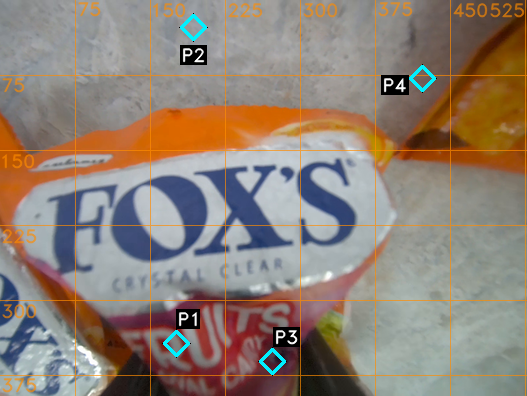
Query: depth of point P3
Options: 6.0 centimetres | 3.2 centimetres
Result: 6.0 centimetres
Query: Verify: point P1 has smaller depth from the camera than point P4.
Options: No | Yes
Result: Yes
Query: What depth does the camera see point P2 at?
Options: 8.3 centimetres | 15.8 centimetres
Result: 8.3 centimetres
